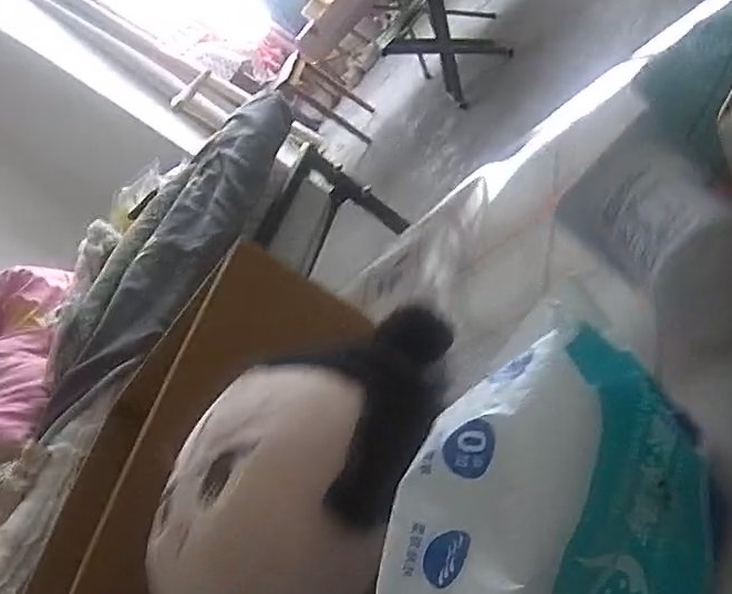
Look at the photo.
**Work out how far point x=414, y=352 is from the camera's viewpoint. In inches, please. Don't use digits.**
Thirteen inches

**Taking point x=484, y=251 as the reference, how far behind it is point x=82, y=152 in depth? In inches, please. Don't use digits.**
One hundred seventeen inches

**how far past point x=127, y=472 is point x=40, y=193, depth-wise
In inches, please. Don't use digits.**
One hundred twenty-one inches

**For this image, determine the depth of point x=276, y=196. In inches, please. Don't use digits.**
Sixty inches

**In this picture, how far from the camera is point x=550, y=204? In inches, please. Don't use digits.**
Seventeen inches

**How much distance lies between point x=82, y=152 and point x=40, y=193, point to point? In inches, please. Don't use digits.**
Eleven inches

